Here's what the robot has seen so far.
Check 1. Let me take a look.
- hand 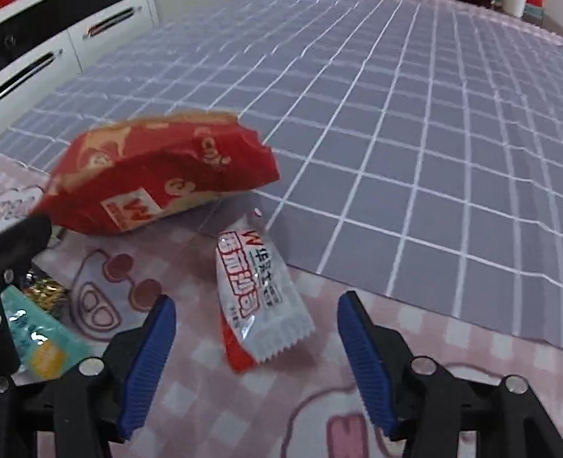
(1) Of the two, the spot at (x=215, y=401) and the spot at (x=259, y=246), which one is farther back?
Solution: The spot at (x=259, y=246).
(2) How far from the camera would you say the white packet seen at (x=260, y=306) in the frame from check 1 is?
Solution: 5.1 inches.
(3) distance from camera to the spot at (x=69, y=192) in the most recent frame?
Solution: 5.0 inches.
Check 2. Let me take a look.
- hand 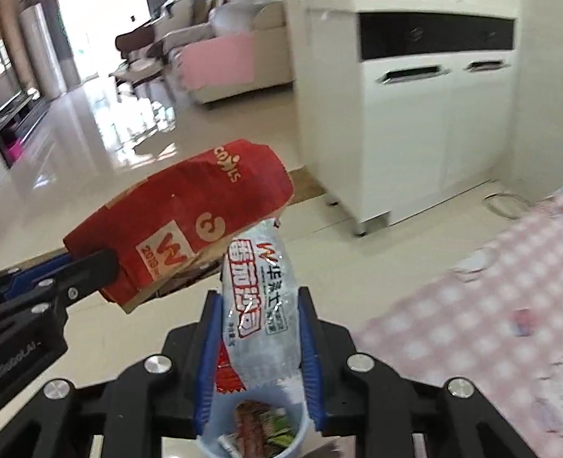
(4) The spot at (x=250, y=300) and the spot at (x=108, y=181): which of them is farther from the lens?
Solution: The spot at (x=108, y=181).
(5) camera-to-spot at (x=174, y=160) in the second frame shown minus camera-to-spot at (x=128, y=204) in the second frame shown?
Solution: 71.8 inches.
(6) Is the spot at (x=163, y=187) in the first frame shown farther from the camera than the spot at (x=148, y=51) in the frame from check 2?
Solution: Nope.
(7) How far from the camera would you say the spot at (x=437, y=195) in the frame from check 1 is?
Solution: 7.1 inches.
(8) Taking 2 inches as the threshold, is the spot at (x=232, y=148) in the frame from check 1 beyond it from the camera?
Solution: Yep.
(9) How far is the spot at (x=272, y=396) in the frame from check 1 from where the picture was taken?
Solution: 4.7 inches.
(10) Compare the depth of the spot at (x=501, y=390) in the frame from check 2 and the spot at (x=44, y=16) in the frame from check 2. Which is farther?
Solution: The spot at (x=44, y=16) in the frame from check 2.
